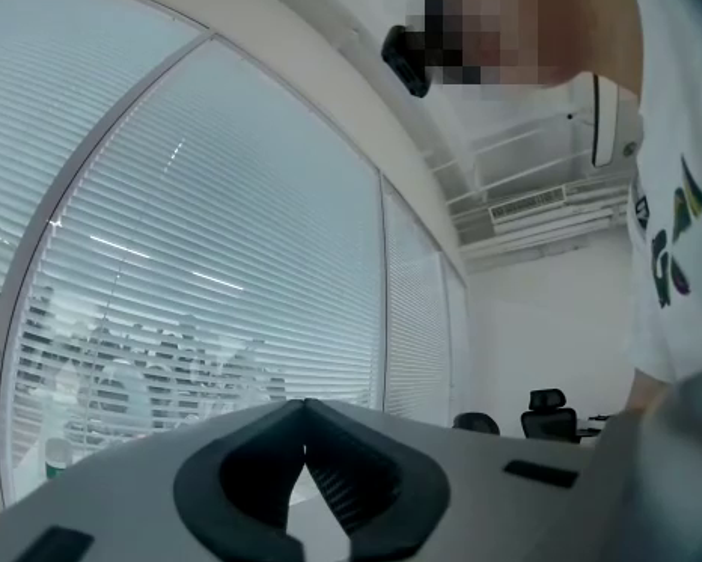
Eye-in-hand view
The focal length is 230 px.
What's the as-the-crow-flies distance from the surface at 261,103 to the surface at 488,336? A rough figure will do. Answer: 129in.
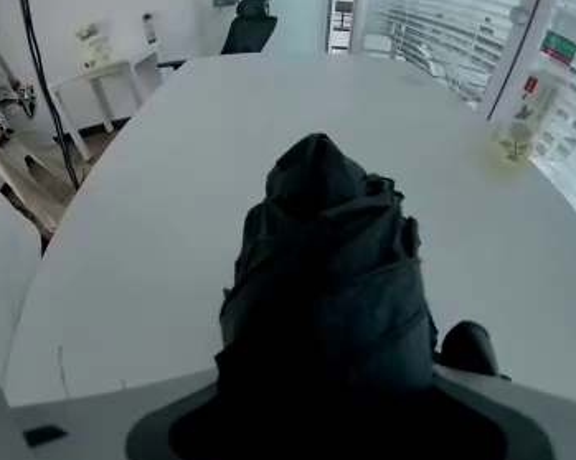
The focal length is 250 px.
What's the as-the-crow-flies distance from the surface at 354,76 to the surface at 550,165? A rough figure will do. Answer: 16in.
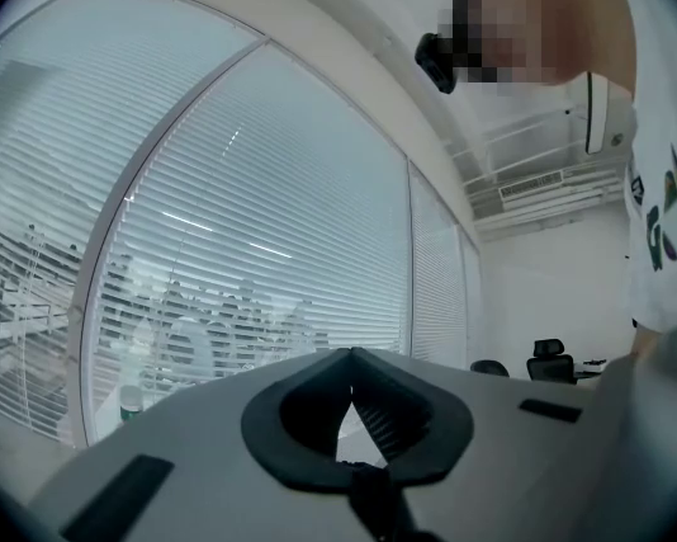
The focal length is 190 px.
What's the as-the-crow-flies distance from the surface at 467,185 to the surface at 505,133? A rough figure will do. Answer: 42in.
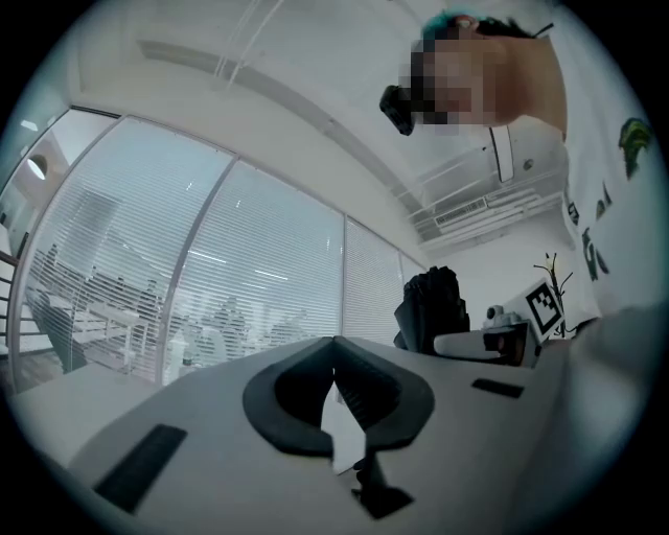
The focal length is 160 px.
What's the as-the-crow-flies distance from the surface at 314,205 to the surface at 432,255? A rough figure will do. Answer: 116in.
